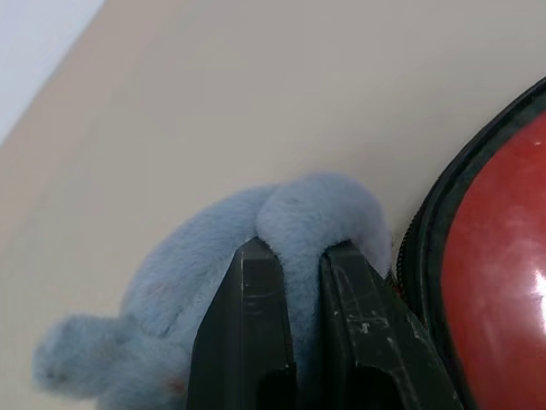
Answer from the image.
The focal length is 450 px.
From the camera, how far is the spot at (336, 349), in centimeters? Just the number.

6.7

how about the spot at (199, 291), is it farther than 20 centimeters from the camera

no

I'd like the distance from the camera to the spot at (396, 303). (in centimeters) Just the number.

7.2

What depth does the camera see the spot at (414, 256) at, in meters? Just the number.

0.141

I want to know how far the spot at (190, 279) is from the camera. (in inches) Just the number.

3.6

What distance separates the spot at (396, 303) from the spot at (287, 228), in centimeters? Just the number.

2.5

